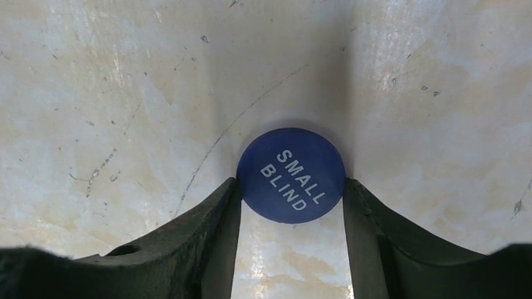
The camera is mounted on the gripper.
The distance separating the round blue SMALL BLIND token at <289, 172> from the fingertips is 1.1 centimeters.
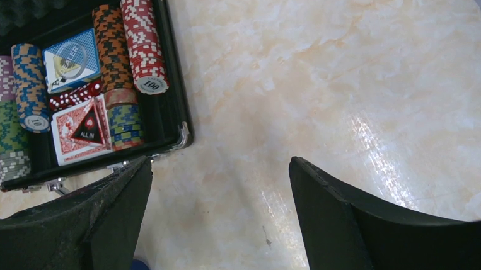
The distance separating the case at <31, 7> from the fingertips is 37.0 centimeters.
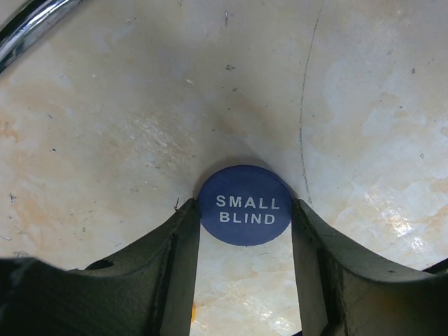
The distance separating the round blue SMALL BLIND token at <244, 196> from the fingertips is 1.0 centimeters.
